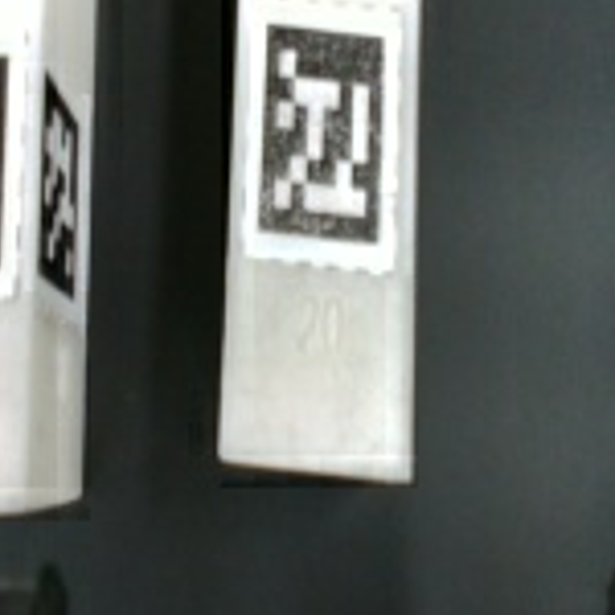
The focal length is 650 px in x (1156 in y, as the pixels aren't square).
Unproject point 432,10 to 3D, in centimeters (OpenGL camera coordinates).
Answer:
(2.7, 3.6, -13.9)

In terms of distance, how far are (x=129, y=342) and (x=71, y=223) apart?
0.70 inches

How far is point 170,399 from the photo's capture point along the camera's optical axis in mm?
129

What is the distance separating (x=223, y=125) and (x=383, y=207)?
0.045 m

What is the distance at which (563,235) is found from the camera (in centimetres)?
13.7

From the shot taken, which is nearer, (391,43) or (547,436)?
(391,43)

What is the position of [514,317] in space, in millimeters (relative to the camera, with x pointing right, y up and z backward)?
(43, -1, -135)

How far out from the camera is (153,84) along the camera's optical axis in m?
0.134

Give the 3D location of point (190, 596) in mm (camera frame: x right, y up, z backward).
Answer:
(-23, -32, -127)

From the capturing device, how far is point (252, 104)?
0.338ft

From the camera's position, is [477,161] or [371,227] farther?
[477,161]

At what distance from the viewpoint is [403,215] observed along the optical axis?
0.103 m

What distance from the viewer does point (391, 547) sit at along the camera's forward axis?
130 mm

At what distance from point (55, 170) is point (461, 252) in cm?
8.0

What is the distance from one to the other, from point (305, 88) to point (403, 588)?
0.061 meters

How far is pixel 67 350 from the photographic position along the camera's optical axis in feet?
0.386

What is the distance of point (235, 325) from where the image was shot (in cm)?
10.0

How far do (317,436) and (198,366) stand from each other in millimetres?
39

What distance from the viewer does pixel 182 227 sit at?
0.132 meters

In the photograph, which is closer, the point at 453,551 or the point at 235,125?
the point at 235,125

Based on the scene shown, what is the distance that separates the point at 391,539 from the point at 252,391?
0.044m
